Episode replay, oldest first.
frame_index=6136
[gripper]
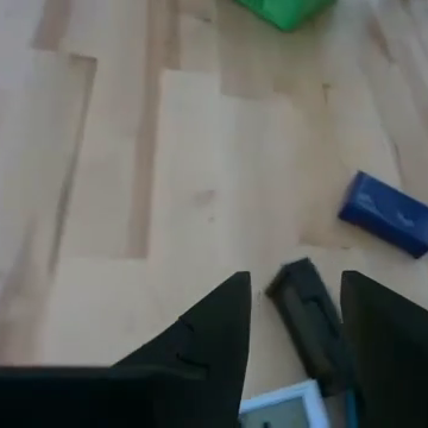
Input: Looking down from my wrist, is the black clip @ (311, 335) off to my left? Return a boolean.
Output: false
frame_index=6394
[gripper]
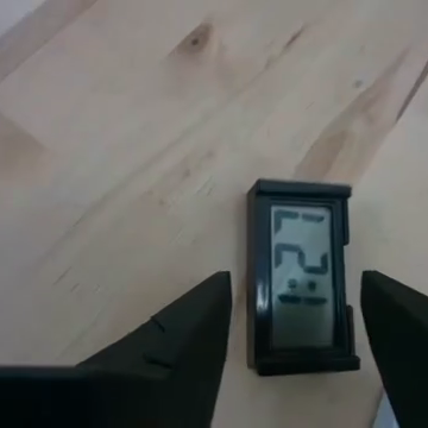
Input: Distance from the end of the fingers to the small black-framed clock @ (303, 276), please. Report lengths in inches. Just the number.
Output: 0.8
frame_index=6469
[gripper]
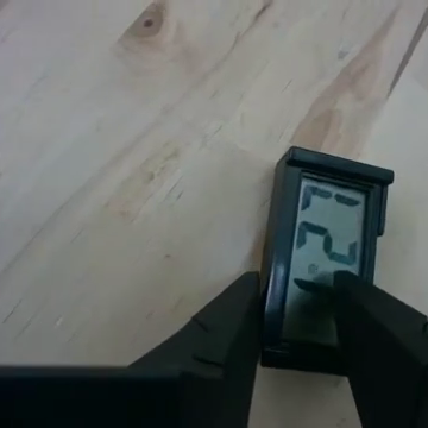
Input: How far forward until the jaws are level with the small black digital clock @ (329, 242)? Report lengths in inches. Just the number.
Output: 0.3
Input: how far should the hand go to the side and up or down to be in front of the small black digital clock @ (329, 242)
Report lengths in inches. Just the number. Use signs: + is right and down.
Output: [0.4, -0.4]
